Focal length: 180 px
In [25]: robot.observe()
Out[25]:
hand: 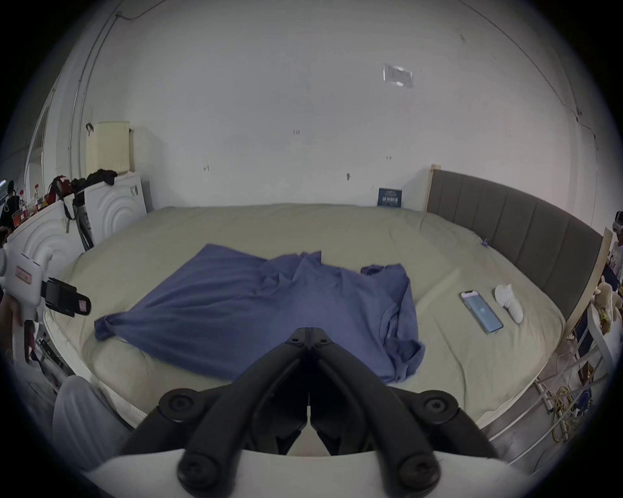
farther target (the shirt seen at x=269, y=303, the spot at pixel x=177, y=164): the spot at pixel x=177, y=164
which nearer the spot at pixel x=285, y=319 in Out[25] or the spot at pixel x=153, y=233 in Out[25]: the spot at pixel x=285, y=319 in Out[25]
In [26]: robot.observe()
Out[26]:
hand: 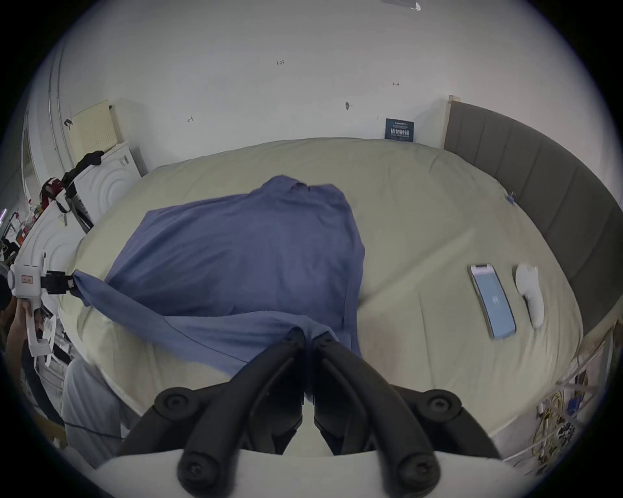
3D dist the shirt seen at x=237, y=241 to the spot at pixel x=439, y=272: 36.6 centimetres
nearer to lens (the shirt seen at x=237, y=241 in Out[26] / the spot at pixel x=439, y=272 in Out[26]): the spot at pixel x=439, y=272 in Out[26]
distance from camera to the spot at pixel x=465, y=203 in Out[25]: 71.5 centimetres
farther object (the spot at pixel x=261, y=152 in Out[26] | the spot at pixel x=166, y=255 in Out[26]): the spot at pixel x=261, y=152 in Out[26]
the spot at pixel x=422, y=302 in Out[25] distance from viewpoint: 35.0 centimetres
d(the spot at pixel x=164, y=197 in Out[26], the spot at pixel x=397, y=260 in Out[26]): 79.2 centimetres
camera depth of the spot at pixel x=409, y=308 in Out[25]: 30.5 centimetres
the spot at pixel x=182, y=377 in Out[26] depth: 17.0 centimetres
